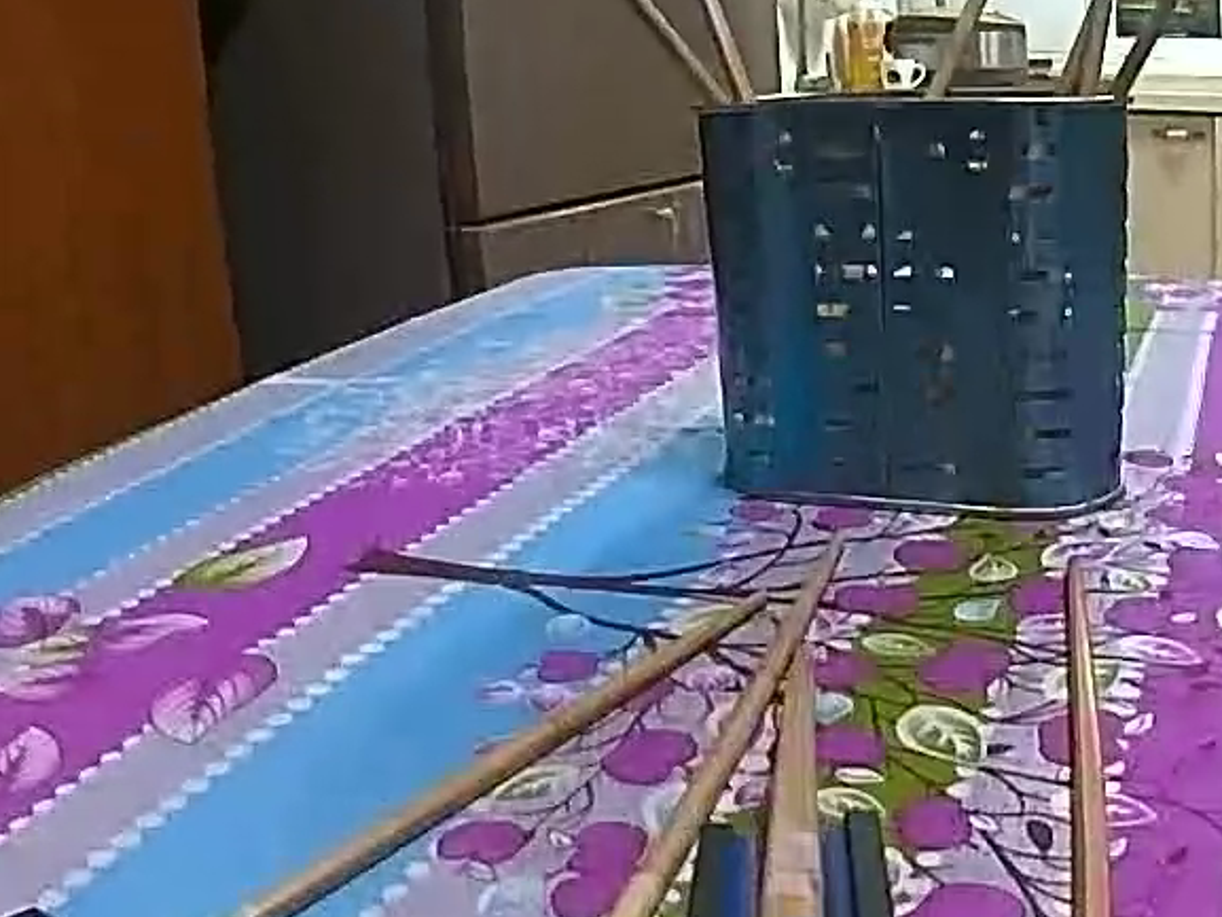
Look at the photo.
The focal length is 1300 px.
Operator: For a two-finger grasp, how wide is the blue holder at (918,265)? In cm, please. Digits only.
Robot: 13.9
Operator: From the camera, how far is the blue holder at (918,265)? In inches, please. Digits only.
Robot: 16.3
